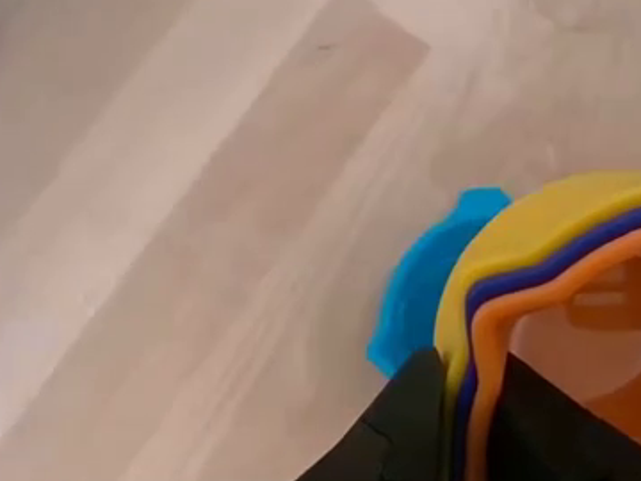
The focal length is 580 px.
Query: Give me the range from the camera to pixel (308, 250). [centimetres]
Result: around 24.9 cm
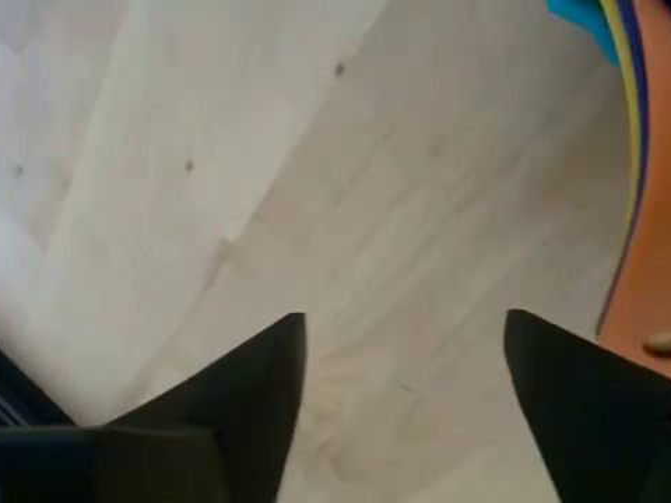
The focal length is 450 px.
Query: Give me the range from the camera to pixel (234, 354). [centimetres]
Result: around 8.3 cm
